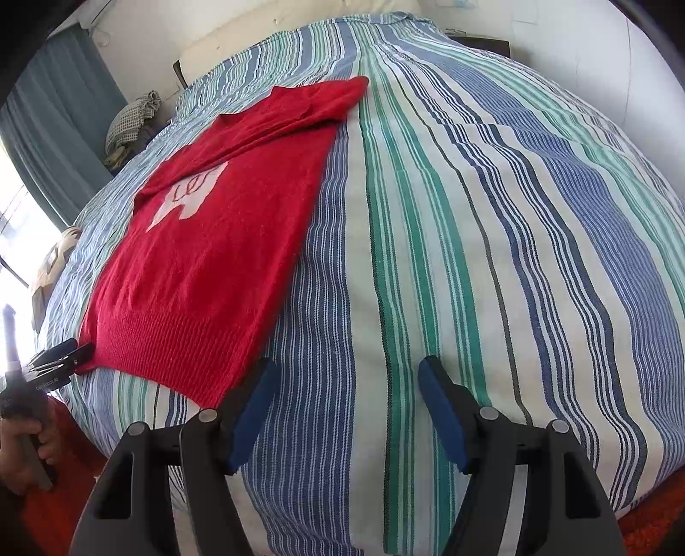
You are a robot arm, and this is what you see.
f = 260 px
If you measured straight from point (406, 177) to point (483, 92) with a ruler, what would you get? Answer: That's roughly 20.7 centimetres.
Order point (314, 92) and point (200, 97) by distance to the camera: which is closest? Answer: Point (314, 92) is closer to the camera.
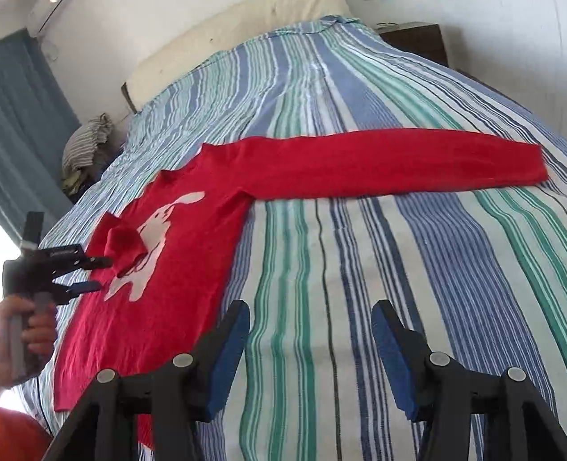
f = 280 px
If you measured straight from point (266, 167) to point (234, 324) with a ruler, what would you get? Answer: That's roughly 29.8 centimetres.
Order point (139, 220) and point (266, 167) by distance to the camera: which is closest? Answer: Point (266, 167) is closer to the camera.
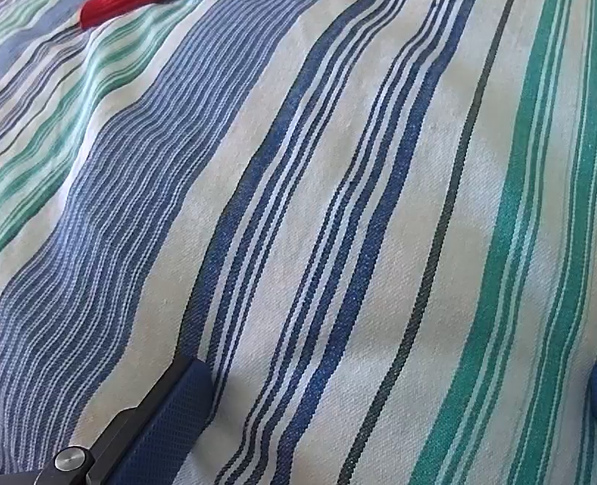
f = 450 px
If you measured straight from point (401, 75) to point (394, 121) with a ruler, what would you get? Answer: That's roughly 2.1 centimetres.
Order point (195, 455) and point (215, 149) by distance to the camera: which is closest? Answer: Point (195, 455) is closer to the camera.
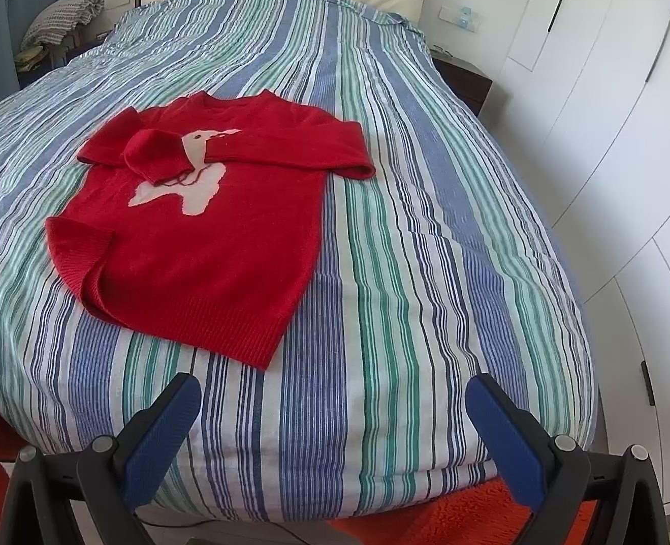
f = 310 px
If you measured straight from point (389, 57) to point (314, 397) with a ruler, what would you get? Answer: That's roughly 120.4 centimetres.
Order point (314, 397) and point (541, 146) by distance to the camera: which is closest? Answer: Point (314, 397) is closer to the camera.
